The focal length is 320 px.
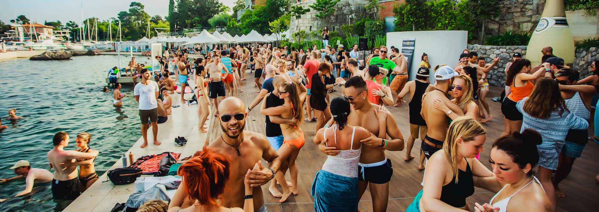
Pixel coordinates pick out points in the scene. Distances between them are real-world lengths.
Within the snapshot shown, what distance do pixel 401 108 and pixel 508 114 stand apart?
386 cm

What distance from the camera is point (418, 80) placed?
455cm

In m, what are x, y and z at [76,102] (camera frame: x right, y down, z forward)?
(-14.73, -0.22, 21.06)

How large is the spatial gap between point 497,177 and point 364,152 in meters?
1.20

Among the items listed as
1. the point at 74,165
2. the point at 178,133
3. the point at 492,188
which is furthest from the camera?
the point at 178,133

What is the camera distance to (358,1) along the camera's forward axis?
24.9 metres

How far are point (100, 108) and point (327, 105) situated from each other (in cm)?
1656

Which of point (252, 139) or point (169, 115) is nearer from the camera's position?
point (252, 139)

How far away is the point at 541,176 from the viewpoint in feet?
11.0

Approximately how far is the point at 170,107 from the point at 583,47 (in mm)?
12557

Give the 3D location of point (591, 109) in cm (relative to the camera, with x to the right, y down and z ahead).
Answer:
(559, 6, 611)

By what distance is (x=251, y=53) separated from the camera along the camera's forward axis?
76.3 ft

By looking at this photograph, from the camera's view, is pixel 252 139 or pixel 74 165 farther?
pixel 74 165

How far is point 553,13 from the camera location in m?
9.27

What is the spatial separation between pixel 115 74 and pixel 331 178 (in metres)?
24.6

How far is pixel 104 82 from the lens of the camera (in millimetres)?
29375

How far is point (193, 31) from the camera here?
70188 mm

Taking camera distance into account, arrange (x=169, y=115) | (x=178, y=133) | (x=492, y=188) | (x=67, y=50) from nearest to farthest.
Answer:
(x=492, y=188) → (x=178, y=133) → (x=169, y=115) → (x=67, y=50)

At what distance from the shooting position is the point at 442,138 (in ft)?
11.4

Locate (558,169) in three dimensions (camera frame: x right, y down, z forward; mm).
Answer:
(3045, 748, 3758)

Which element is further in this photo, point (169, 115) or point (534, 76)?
point (169, 115)

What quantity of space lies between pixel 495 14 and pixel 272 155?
13474 millimetres

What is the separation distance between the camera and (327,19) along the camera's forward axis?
25.1 meters
